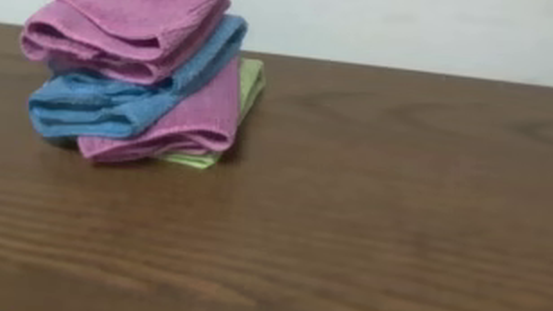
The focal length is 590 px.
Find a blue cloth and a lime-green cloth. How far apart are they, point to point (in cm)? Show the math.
Blue cloth: at (83, 105), depth ≈ 40.4 cm
Lime-green cloth: at (255, 87), depth ≈ 53.0 cm
Difference across the image ≈ 11.7 cm
Depth difference = 53.0 - 40.4 = 12.6 cm
Distance = √(difference across the image² + depth difference²) = √(11.7² + 12.6²) = 17.2 cm
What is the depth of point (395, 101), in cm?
55.0
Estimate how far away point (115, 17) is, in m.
0.401
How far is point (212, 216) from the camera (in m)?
0.387
